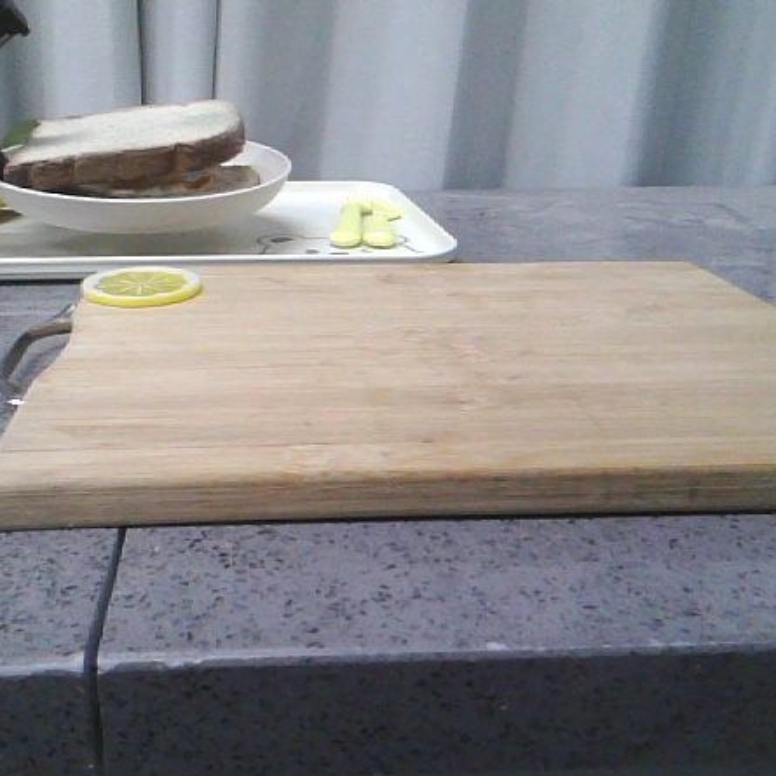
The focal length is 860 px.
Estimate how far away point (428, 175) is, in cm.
80.7
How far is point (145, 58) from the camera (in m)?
0.764
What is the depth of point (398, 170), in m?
0.815
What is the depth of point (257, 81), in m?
0.772
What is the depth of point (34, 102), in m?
0.829
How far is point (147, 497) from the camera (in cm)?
25.2
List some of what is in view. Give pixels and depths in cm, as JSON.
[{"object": "white round plate", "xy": [136, 215], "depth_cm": 47.7}, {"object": "green lime", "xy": [20, 135], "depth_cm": 65.7}, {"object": "white bear tray", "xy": [330, 234], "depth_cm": 56.3}, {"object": "grey curtain", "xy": [445, 93], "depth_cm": 78.2}, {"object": "yellow plastic fork", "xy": [346, 234], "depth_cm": 56.1}]
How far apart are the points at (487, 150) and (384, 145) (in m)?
0.109
